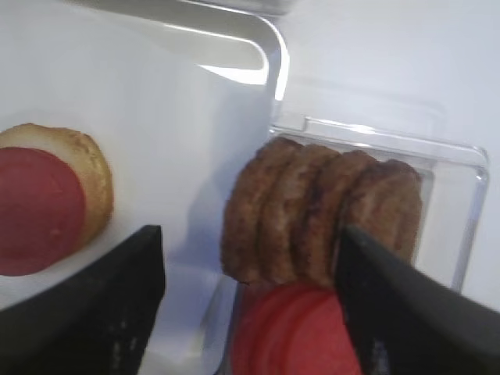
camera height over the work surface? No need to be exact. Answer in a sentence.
The lens's height over the work surface is 27 cm.
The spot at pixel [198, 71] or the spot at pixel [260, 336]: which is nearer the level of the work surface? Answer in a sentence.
The one that's lower is the spot at pixel [198, 71].
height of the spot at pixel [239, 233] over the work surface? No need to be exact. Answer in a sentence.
The spot at pixel [239, 233] is 8 cm above the work surface.
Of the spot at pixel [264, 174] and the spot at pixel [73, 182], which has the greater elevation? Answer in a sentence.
The one that's higher is the spot at pixel [264, 174].
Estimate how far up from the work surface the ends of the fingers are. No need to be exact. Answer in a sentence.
The fingertips are 15 cm off the work surface.
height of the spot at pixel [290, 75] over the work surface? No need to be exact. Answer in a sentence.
The spot at pixel [290, 75] is 0 cm above the work surface.
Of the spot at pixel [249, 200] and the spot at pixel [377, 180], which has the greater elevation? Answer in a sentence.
The one that's higher is the spot at pixel [249, 200].
